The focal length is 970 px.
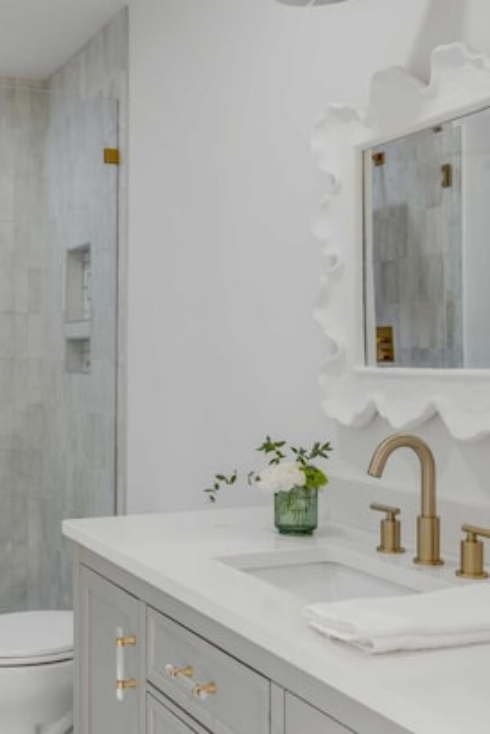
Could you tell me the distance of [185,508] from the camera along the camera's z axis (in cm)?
284

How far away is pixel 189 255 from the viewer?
9.16 feet

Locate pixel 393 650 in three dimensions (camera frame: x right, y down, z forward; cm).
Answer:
(17, 33, 117)

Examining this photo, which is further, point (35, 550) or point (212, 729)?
point (35, 550)

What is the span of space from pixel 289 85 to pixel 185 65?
0.62 meters

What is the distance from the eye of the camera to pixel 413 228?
1.89 metres

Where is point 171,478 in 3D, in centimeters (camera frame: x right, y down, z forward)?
(-22, 33, 290)

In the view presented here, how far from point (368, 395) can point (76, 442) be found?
1.55 m

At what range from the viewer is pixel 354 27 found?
2.07 m

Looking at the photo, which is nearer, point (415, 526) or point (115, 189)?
point (415, 526)

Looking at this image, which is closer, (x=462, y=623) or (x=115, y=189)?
(x=462, y=623)

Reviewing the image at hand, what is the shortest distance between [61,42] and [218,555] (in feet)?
8.11

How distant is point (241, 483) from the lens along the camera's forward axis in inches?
100

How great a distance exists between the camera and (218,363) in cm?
263

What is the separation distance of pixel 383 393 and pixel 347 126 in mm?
569

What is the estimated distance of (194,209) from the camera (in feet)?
9.07

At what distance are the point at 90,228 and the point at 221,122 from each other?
0.83 m

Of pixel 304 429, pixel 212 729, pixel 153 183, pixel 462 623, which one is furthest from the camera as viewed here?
pixel 153 183

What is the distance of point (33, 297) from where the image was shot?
3286 millimetres

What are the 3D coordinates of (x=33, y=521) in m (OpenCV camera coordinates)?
(-0.72, 0.53, 3.25)

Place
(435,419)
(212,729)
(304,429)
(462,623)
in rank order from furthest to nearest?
1. (304,429)
2. (435,419)
3. (212,729)
4. (462,623)

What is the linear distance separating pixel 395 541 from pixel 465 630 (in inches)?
22.0

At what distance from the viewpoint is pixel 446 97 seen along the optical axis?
5.86 feet
